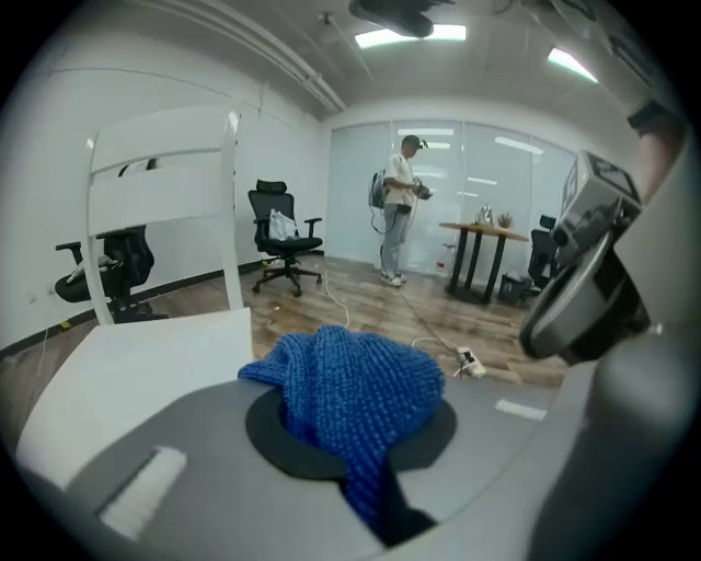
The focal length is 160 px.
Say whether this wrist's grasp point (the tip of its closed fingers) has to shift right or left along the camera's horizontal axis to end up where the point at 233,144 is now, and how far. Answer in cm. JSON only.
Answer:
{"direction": "left", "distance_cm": 21.8}

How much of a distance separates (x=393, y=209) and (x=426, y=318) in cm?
111.1

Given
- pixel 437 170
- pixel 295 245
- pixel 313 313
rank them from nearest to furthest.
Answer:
pixel 313 313 → pixel 295 245 → pixel 437 170

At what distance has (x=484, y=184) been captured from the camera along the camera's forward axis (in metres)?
1.741

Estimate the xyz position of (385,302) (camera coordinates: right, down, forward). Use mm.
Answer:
(337, 227, 1391)

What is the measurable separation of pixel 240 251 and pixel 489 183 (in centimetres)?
351.6

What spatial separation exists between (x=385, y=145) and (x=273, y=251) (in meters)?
2.423

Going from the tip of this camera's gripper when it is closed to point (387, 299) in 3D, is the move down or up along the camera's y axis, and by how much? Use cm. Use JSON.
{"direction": "down", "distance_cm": 15.6}

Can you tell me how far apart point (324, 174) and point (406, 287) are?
2.529m

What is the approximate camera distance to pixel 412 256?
2450 millimetres

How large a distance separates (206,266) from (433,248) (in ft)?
9.775

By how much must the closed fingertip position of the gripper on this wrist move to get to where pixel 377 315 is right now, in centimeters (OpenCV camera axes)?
(22.4, 23.1, 107.9)

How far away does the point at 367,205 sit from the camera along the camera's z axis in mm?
2621

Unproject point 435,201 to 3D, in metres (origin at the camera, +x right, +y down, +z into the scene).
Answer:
(1.312, -1.111, 2.126)

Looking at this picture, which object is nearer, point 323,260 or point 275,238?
point 275,238

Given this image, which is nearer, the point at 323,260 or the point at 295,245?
the point at 295,245

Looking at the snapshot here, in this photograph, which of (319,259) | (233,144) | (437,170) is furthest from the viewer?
(319,259)

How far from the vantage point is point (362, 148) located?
238.7 centimetres

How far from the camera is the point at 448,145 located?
1807mm

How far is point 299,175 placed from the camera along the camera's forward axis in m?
2.398

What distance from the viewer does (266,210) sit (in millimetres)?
1566

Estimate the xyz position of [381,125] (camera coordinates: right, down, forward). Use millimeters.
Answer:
(590, -2492, 2120)

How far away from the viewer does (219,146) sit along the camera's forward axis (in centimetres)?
21.4

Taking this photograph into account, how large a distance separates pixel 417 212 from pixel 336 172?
1.610m

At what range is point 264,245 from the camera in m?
1.380

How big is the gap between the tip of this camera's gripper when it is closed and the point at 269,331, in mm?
958

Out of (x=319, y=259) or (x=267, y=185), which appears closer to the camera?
(x=267, y=185)
